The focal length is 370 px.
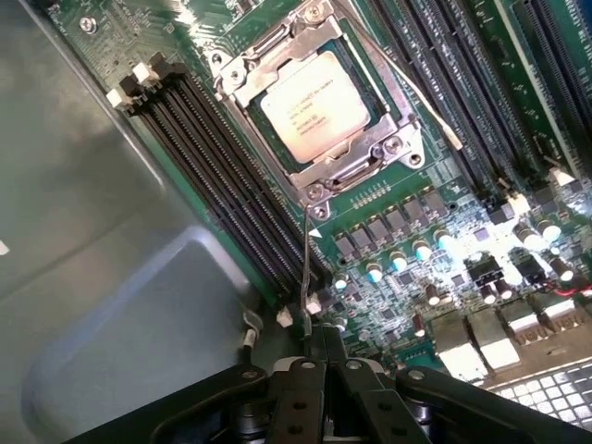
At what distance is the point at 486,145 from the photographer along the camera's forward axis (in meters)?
0.170

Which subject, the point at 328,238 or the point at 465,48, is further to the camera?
the point at 328,238

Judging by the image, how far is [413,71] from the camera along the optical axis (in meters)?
0.165

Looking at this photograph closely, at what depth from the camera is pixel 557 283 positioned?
0.618 ft

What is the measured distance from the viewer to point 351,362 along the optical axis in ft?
0.369

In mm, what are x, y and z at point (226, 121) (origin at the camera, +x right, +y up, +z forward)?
(-37, 56, 193)

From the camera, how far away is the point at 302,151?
0.183 m

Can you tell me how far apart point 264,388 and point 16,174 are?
0.396 feet

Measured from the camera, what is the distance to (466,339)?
0.190 m

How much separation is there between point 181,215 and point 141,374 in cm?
9.4

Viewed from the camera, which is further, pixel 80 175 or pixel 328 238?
pixel 328 238

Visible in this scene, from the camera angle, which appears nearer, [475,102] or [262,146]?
[475,102]

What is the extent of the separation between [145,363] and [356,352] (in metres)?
0.139

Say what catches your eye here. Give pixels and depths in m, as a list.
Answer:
- cpu (314, 104): 0.173 m
- metal-framed socket (375, 153): 0.182 m

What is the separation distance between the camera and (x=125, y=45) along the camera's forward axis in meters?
0.187

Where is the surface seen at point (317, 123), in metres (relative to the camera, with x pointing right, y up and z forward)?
(0.011, 0.050, 0.177)

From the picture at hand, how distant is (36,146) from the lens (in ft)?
0.486

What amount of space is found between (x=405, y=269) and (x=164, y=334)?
12.8cm
